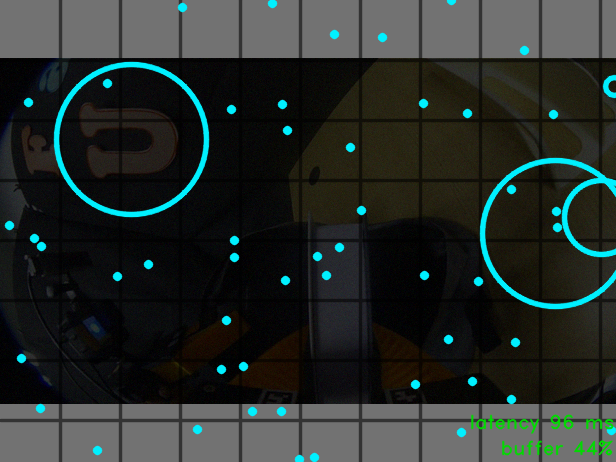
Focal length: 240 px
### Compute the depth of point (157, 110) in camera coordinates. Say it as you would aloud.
Forty-three centimetres

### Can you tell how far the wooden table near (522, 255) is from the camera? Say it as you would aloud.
Seventeen centimetres

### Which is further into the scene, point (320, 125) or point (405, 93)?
Point (320, 125)

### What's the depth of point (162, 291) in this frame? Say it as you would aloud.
Ninety-one centimetres

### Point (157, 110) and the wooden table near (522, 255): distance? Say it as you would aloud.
Seventy-five centimetres

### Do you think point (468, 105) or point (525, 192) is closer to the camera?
Point (525, 192)

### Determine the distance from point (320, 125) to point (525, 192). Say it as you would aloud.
Sixty centimetres

